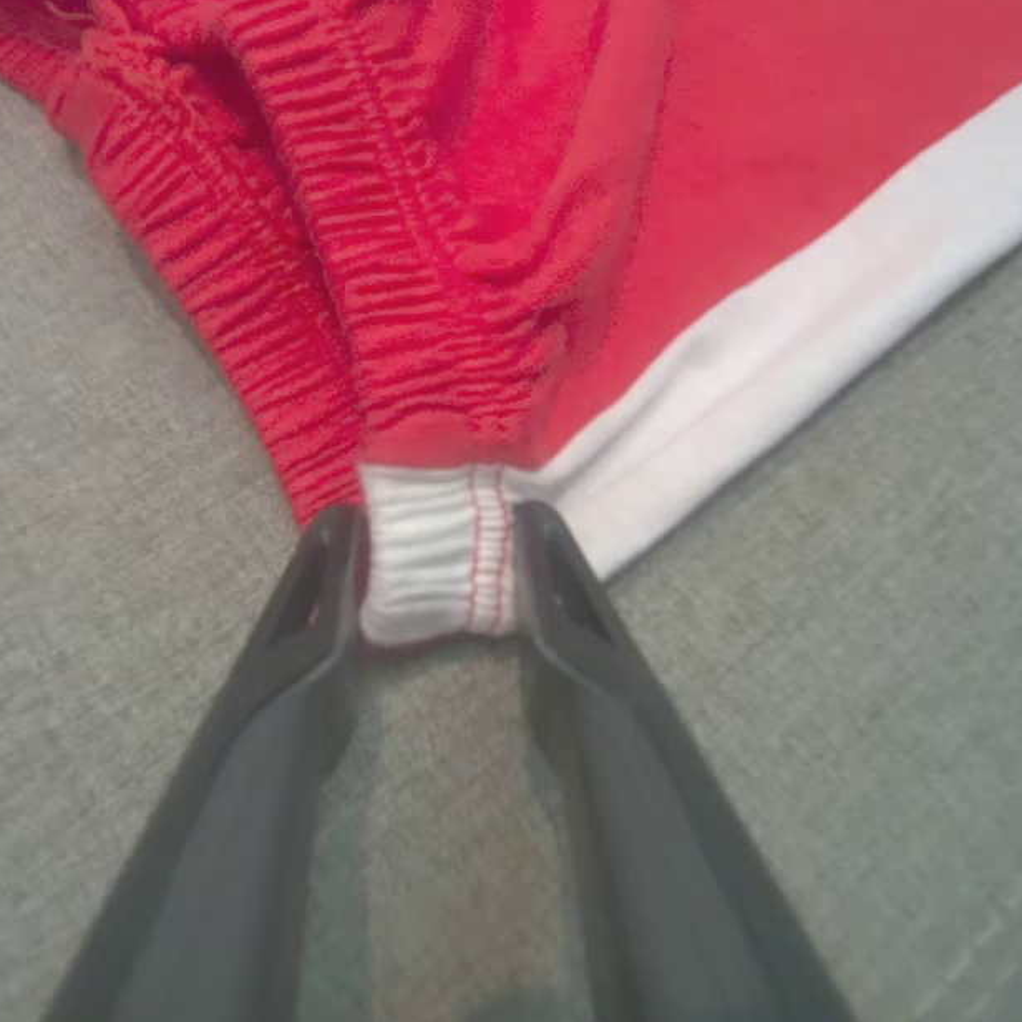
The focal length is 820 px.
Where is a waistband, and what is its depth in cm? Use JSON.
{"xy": [438, 559], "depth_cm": 9.7}
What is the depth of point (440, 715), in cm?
9.9
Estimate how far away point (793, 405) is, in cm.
11.8
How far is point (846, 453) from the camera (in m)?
0.119
